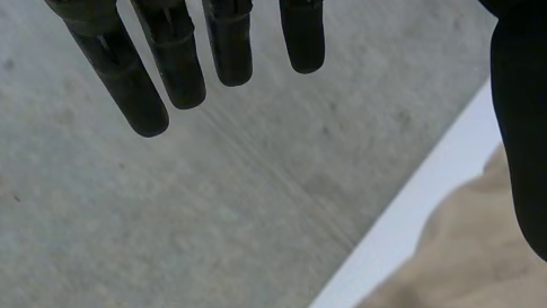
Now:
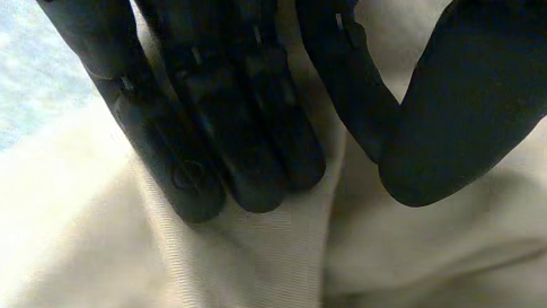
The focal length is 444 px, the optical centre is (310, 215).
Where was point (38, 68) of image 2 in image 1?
[273, 245]
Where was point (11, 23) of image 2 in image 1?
[255, 213]
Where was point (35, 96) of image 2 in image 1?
[270, 268]
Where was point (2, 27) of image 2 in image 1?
[249, 217]
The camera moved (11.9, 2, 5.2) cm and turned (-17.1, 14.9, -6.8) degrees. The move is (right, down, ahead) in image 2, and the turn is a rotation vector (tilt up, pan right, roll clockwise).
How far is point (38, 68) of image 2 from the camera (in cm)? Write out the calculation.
Same point in image 1: (273, 245)
Lens distortion: small
Without the rotation = (273, 245) rotated by (17.1, -14.9, 6.8) degrees = (153, 95)
Parallax in x = 153 − 38 = 115 px
Pixels from centre = 153 − 310 = -157 px
Depth = (focal length × move right − pixels from centre × move ahead) / parallax = (444 × 11.9 − (-157) × 5.2) / 115 = (5283.6 − (-816.4)) / 115 = 6100 / 115 = 53.0 cm
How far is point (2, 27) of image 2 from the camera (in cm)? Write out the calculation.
Same point in image 1: (249, 217)
Lens distortion: small
Without the rotation = (249, 217) rotated by (17.1, -14.9, 6.8) degrees = (126, 59)
Parallax in x = 126 − 2 = 124 px
Pixels from centre = 126 − 310 = -184 px
Depth = (focal length × move right − pixels from centre × move ahead) / parallax = (444 × 11.9 − (-184) × 5.2) / 124 = (5283.6 − (-956.8)) / 124 = 6240.4 / 124 = 50.3 cm
